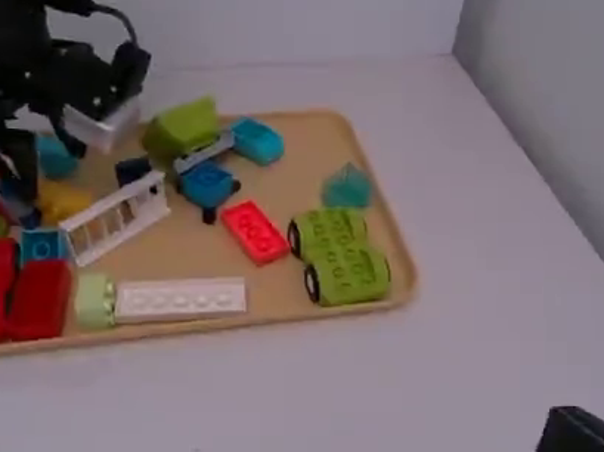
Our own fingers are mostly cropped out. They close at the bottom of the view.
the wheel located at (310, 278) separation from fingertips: 35 centimeters
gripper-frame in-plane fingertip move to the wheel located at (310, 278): 4 centimeters to the right, then 16 centimeters down
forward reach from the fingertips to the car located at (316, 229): 36 centimeters
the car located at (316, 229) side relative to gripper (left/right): right
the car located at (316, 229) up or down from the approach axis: down
